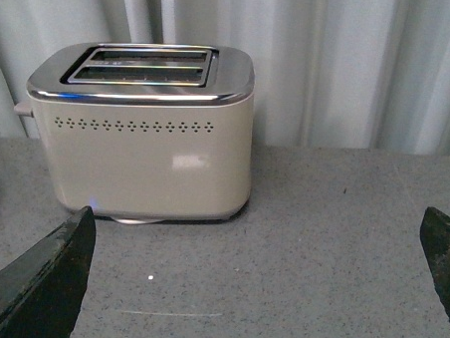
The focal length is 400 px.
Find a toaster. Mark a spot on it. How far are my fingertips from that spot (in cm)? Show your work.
Where the fingertips would meet: at (248, 217), depth ≈ 10.0 cm
Toaster: at (144, 124), depth ≈ 41.0 cm
Ahead = object depth − fingertip depth = 41.0 − 10.0 = 31.0 cm
Right of the fingertips ≈ -8.3 cm
Down from the fingertips ≈ -2.7 cm
Distance = √(ahead² + right² + down²) = √(31.0² + (-8.3)² + (-2.7)²) = 32.2 cm
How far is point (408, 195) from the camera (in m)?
0.537
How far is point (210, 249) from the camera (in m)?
0.456
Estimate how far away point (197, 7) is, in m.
0.578
